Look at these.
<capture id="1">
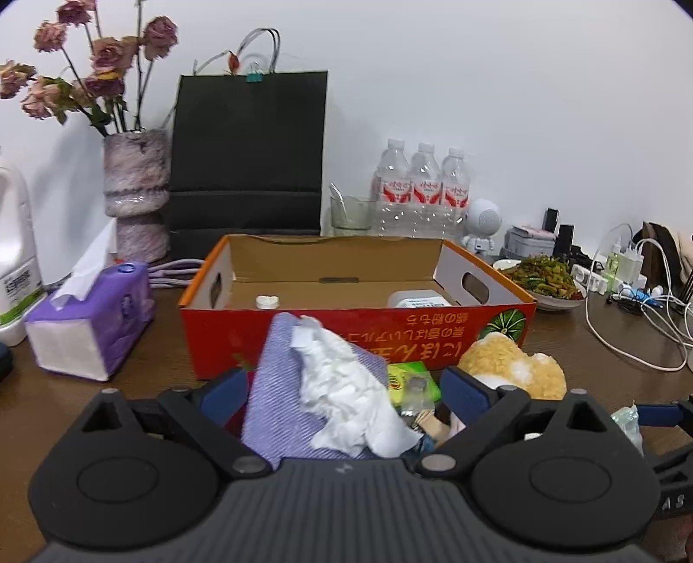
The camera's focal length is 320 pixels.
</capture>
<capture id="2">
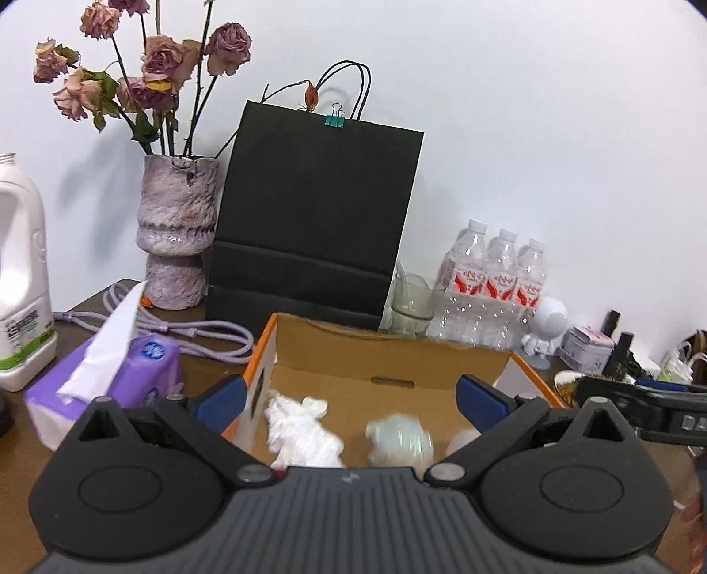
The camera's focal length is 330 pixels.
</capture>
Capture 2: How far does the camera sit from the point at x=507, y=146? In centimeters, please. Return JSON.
{"estimate_cm": 49.8}
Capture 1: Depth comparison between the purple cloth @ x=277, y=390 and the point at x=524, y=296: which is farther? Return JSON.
{"estimate": "point at x=524, y=296"}
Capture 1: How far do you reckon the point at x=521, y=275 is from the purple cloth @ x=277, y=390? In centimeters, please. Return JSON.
{"estimate_cm": 44.6}
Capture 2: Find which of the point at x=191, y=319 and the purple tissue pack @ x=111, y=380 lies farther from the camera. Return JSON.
{"estimate": "point at x=191, y=319"}
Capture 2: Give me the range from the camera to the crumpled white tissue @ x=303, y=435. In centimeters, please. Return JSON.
{"estimate_cm": 26.3}
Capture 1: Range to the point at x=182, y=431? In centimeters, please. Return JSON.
{"estimate_cm": 7.1}
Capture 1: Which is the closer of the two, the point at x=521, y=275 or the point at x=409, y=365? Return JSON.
{"estimate": "point at x=409, y=365"}
